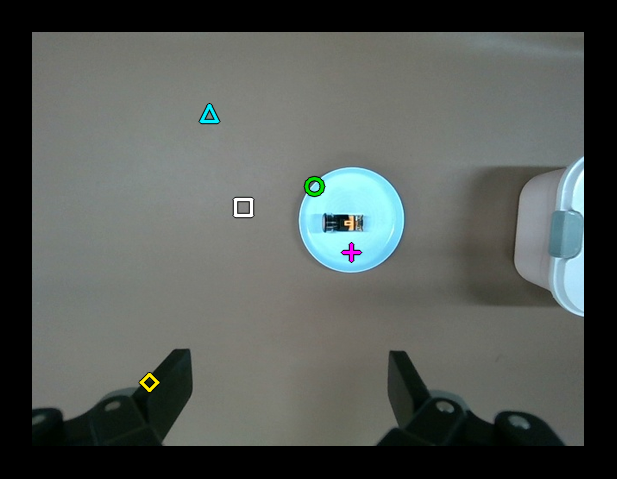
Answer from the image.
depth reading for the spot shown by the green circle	58.9 cm
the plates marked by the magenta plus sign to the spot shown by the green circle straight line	13.6 cm
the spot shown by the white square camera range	60.8 cm
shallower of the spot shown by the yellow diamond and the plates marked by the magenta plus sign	the spot shown by the yellow diamond
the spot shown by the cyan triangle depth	59.0 cm
